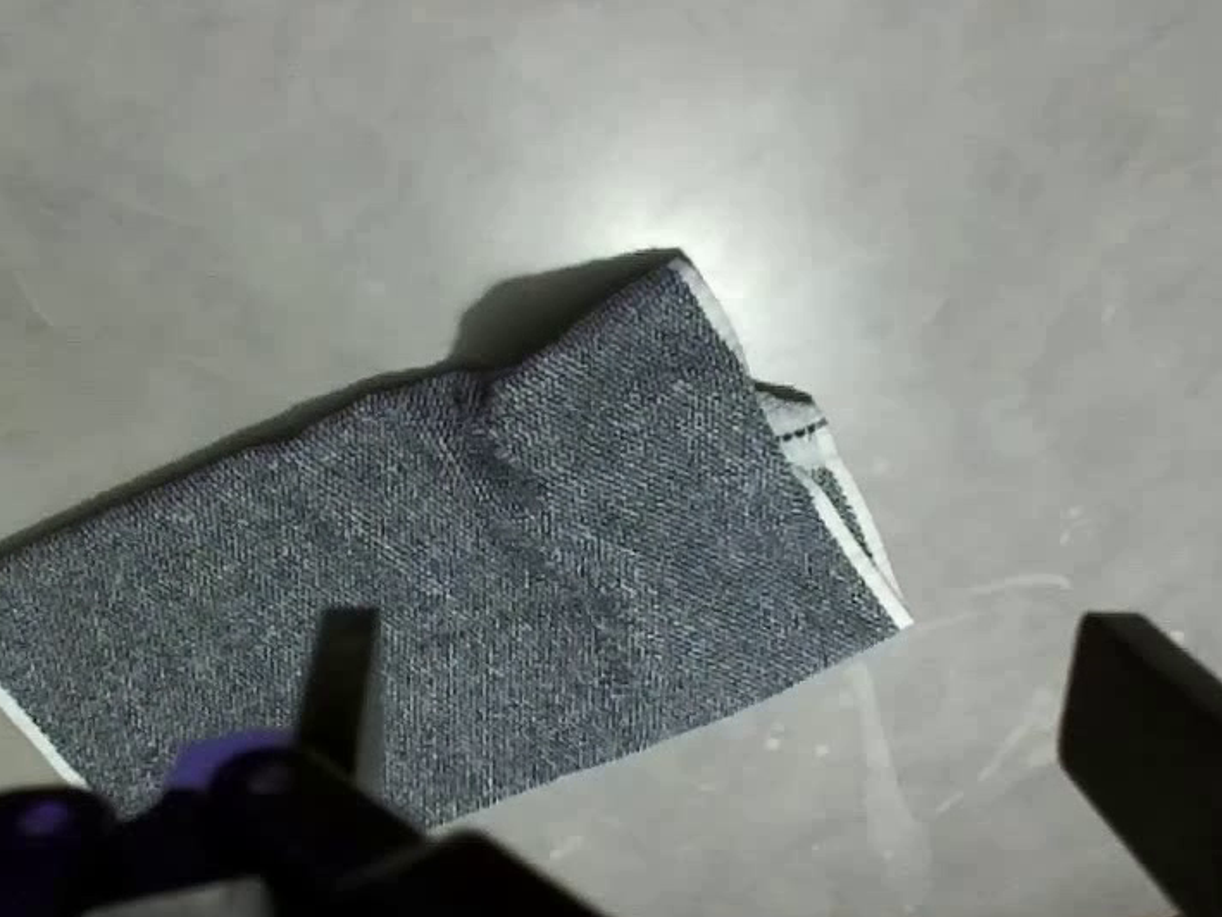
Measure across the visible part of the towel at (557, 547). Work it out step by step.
True size ≈ 41.3 cm
Edges: (58, 767), (828, 429)
Size in the image = √((828 − 58)² + (767 − 429)²) = 841 px
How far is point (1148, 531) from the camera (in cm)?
64.7
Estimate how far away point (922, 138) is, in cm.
54.2
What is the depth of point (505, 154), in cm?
52.9
